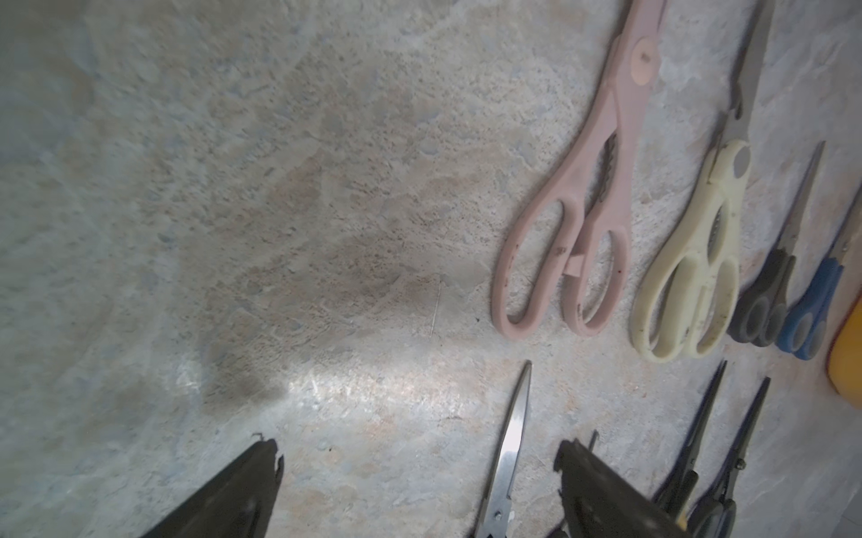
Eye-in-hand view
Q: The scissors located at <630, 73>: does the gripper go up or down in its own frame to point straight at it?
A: Up.
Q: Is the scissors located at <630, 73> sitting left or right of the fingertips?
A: Right.
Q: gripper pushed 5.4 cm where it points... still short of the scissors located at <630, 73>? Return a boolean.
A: True
